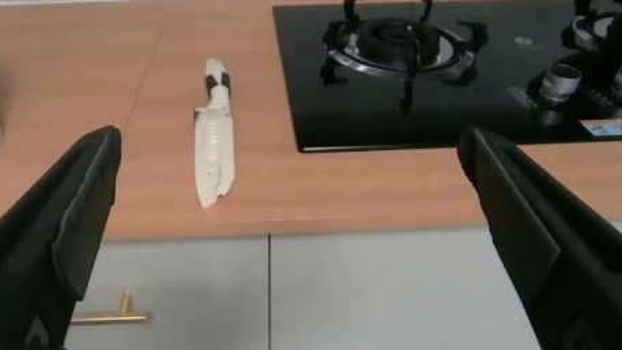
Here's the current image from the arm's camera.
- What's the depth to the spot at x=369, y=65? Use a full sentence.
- The spot at x=369, y=65 appears at a camera distance of 59.3 cm.
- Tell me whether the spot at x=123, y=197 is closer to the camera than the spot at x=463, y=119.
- yes
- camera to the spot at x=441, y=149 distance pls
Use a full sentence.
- The spot at x=441, y=149 appears at a camera distance of 49.1 cm.
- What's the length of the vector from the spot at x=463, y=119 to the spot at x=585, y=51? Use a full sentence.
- The Euclidean distance from the spot at x=463, y=119 to the spot at x=585, y=51 measures 26.9 cm.
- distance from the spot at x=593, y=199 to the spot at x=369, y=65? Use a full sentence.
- A string stretched from the spot at x=593, y=199 to the spot at x=369, y=65 would measure 28.5 cm.
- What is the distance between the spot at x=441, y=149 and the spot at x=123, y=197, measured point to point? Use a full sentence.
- The real-world distance between the spot at x=441, y=149 and the spot at x=123, y=197 is approximately 32.7 cm.
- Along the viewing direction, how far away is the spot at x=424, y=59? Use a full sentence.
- In camera coordinates, the spot at x=424, y=59 has a depth of 60.6 cm.
